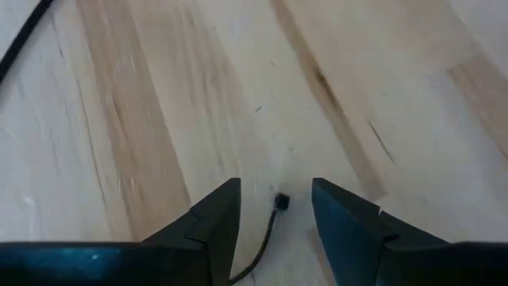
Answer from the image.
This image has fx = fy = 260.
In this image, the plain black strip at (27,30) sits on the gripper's left.
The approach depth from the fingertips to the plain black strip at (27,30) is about 0.067 meters.
